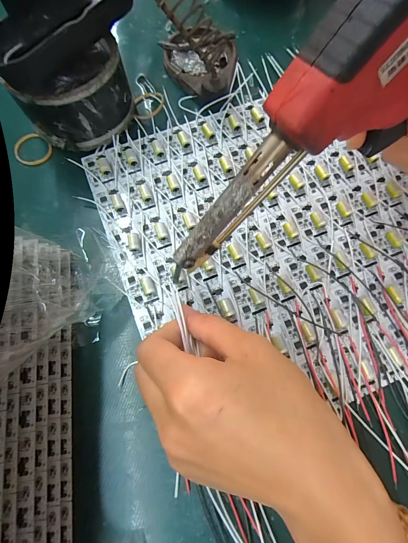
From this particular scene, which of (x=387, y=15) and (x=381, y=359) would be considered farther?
(x=381, y=359)

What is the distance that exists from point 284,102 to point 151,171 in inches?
5.40

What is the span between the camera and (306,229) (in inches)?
8.21

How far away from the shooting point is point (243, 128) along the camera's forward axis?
23.2 cm

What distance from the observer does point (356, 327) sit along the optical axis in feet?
0.621

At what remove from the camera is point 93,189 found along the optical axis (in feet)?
0.718

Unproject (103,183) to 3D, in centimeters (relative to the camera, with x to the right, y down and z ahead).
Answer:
(-8.1, -7.1, 22.0)

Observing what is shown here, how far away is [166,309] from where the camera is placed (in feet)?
0.631

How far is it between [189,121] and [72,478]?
27.1cm

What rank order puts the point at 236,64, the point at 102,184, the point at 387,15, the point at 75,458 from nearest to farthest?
the point at 387,15
the point at 75,458
the point at 102,184
the point at 236,64

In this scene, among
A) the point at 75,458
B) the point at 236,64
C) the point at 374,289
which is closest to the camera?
the point at 75,458

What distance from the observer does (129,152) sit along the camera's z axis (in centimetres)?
22.3

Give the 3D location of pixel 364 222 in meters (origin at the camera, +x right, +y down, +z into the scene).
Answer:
(0.123, -0.038, 0.210)

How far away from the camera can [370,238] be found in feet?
0.678

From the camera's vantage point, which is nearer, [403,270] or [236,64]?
[403,270]

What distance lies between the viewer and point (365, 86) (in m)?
0.102

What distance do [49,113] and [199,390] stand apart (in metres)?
0.207

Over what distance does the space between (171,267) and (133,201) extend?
0.204 feet

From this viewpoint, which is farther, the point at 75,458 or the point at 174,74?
the point at 174,74

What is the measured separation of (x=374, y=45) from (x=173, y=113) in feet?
0.591

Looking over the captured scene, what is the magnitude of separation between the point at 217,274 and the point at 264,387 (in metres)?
0.096

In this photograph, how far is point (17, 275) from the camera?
162mm

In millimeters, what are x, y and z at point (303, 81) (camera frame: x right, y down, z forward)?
(38, -72, 103)
